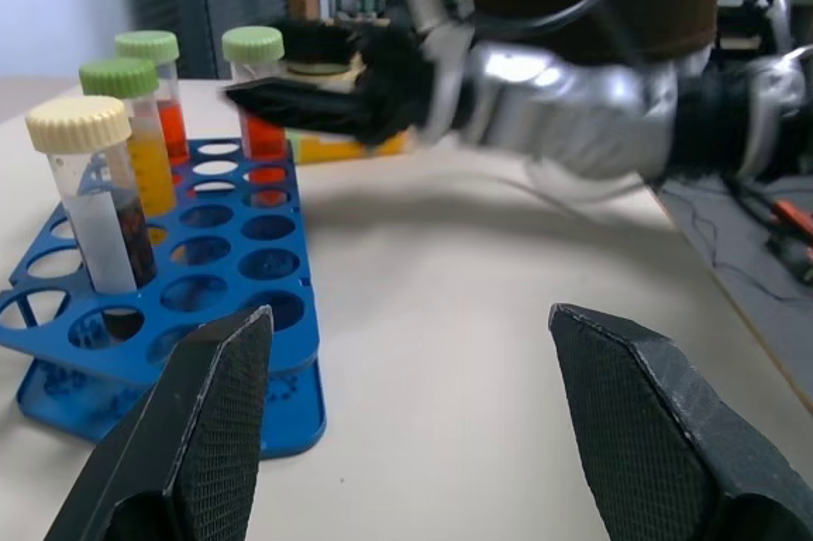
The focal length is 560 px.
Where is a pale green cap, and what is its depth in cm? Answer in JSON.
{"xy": [157, 45], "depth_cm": 31.7}
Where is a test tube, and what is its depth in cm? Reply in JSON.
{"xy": [82, 133], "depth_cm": 19.6}
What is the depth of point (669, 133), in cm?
31.9
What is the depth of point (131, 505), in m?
0.059
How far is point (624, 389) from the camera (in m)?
0.076
